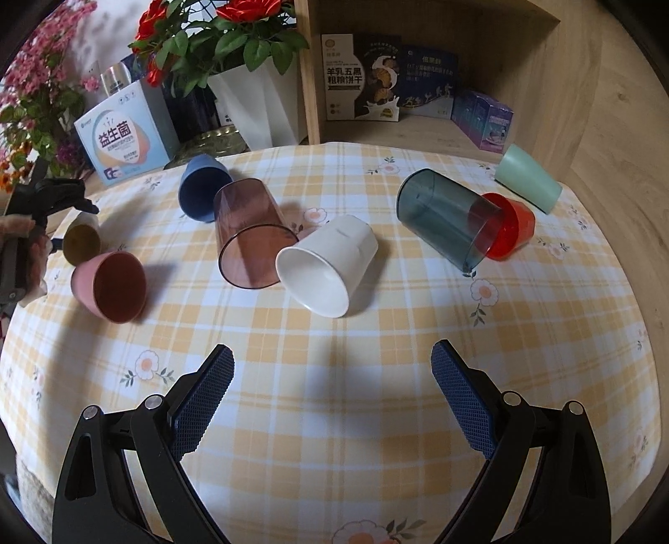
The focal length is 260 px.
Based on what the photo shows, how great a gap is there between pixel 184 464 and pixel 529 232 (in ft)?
1.272

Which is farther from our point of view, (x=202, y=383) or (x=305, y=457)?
(x=305, y=457)

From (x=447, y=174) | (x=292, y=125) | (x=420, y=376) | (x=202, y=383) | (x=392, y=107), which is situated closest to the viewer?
(x=202, y=383)

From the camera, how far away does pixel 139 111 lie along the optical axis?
36.0 cm

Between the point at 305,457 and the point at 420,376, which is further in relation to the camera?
the point at 420,376

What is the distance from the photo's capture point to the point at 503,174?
1.001ft

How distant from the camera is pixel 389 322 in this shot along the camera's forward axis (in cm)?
20.6

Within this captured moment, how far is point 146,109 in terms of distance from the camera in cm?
36.1

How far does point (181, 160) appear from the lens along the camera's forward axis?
1.588 feet

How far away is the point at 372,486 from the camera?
0.131 metres

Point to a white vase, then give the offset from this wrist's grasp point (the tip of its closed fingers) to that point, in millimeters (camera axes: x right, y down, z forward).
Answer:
[259, 105], offset (-114, -317, 210)

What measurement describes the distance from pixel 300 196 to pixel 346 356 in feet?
0.688

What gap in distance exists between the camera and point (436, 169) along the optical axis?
1.144 feet

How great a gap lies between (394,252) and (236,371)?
7.15 inches

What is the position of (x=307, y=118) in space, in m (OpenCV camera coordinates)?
(-0.036, -0.252, 0.350)

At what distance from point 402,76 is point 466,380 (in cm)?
67.7

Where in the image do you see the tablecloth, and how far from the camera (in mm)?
[335,419], 163 mm

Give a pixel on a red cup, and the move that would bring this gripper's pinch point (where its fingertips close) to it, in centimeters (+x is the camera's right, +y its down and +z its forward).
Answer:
(508, 226), offset (17.1, -8.6, 7.3)

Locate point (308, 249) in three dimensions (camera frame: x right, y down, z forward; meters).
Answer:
(-0.014, -0.019, 0.173)

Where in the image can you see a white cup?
(330,268)

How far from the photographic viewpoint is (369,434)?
0.155 metres
